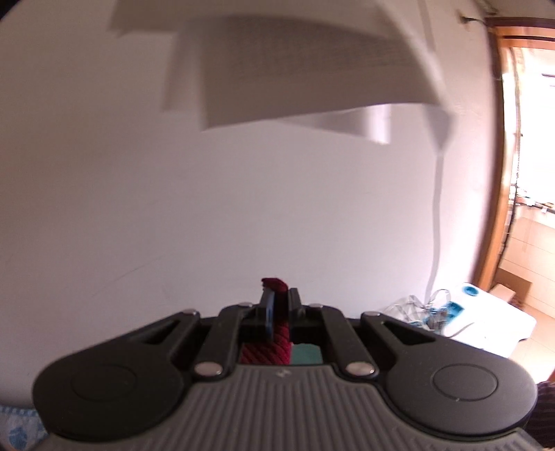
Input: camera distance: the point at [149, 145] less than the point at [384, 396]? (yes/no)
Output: No
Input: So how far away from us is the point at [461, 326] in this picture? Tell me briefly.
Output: The point at [461, 326] sits 754 mm from the camera.
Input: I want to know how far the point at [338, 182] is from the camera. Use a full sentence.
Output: The point at [338, 182] has a depth from the camera of 526 mm.
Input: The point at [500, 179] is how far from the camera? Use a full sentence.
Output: Measured from the camera, the point at [500, 179] is 921 mm away.
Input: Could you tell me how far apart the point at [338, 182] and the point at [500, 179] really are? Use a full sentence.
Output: Taking depth into account, the point at [338, 182] and the point at [500, 179] are 1049 mm apart.
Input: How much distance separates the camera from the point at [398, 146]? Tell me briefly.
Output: The point at [398, 146] sits 585 mm from the camera.
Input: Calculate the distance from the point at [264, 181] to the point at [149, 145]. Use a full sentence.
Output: A straight line from the point at [264, 181] to the point at [149, 145] would be 208 mm long.
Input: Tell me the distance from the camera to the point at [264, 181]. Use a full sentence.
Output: The point at [264, 181] has a depth from the camera of 450 mm.
